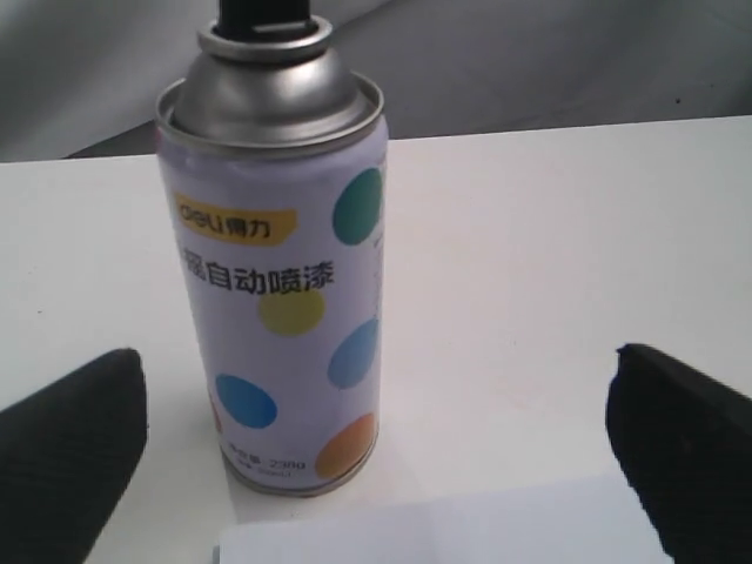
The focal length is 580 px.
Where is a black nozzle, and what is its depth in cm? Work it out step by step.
Location: (247, 20)
Edges: (217, 21), (313, 21)
Apparent span = 313 - 217 = 96 px
True span ≈ 2.1 cm
Depth = focal length · true span / apparent span = 580 · 2.1 / 96 = 12.7 cm
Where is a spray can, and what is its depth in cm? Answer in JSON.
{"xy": [273, 152], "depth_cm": 12.6}
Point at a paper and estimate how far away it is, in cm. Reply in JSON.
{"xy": [583, 522], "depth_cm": 19.3}
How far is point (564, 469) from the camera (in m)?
0.211
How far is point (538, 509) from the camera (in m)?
0.196
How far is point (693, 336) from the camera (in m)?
0.268
